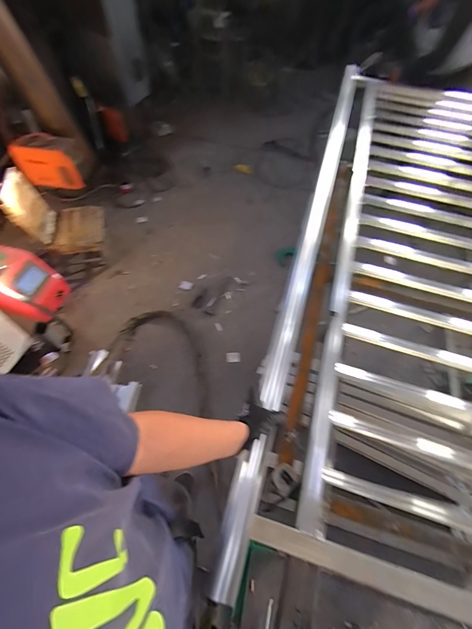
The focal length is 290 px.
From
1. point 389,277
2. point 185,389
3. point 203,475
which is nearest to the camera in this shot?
point 389,277

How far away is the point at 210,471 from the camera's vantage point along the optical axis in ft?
4.42

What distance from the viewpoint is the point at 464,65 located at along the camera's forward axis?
1.94 metres

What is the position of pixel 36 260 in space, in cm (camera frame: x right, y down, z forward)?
(-113.4, -30.8, 167.3)

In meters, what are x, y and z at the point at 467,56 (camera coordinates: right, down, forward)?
(1.478, -1.655, 1.879)

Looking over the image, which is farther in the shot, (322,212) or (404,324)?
(404,324)

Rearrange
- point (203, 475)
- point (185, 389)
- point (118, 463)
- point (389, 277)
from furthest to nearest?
point (185, 389) > point (203, 475) > point (389, 277) > point (118, 463)

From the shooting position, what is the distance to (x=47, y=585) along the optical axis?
19.7 centimetres

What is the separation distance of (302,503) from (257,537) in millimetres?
126

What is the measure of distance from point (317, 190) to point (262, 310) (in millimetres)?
858

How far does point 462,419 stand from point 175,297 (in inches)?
61.80

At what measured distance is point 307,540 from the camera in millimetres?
568

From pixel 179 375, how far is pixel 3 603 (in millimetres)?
1474

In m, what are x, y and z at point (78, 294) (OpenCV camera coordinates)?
(-0.993, -0.124, 1.853)

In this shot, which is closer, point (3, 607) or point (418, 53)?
point (3, 607)

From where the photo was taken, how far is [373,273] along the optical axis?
1.03m

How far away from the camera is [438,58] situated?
1874 mm

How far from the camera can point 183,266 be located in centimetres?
196.5

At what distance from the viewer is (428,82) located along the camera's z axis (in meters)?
2.01

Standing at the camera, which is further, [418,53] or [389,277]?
[418,53]

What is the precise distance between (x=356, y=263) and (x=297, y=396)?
0.52m

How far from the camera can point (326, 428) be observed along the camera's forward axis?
0.72 m

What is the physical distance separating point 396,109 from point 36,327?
2474mm
